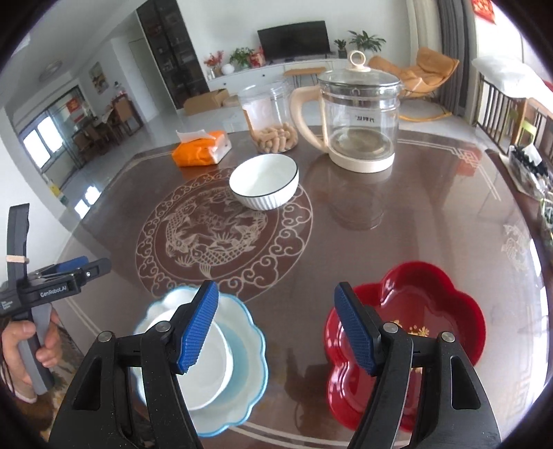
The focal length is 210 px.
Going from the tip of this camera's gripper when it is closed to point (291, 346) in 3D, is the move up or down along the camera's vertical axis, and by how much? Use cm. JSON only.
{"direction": "down", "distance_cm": 9.9}

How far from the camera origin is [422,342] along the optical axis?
6.3cm

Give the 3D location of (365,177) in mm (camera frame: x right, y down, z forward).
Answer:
(171, -95, 362)

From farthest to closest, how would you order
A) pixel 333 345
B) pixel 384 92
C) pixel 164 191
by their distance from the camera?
pixel 164 191 > pixel 384 92 > pixel 333 345

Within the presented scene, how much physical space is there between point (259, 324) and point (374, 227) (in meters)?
0.211

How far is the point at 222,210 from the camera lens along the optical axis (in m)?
0.387

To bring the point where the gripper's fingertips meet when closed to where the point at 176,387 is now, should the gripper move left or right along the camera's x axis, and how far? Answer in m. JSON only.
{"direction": "left", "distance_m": 0.031}

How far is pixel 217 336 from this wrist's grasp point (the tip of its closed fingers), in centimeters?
9.7

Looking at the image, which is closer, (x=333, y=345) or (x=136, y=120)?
(x=333, y=345)

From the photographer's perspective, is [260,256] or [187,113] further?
[187,113]

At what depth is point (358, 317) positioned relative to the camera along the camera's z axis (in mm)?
80

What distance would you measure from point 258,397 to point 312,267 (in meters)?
0.176

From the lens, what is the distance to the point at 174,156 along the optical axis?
513 millimetres

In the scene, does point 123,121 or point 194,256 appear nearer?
point 194,256

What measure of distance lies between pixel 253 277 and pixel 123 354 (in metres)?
0.233

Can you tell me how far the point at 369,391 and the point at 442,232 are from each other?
250mm

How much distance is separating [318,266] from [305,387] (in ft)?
0.511

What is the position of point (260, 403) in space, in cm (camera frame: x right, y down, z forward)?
(-1.5, 19.6, 17.9)

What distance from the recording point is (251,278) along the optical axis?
0.942ft

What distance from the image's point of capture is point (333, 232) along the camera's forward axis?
1.001 ft

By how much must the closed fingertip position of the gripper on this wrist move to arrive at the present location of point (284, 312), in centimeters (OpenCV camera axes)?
(1.3, 6.6, 11.7)

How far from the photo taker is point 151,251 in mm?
364

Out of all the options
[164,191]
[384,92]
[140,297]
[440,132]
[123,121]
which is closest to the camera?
[384,92]

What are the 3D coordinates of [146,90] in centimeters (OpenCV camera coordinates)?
(-263.5, -287.2, 315.7)

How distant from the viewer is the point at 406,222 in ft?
0.929

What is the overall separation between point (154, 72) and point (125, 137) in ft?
4.817

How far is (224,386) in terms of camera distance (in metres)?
0.148
